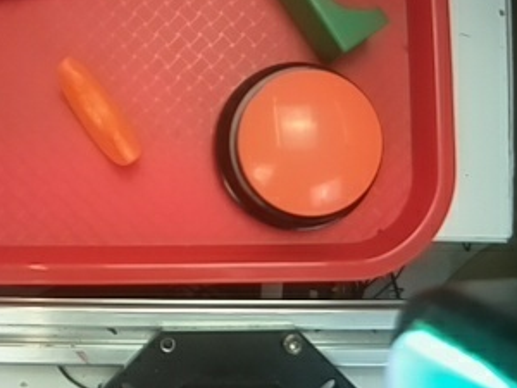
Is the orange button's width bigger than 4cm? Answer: Yep
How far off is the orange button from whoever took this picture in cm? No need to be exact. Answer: 27cm
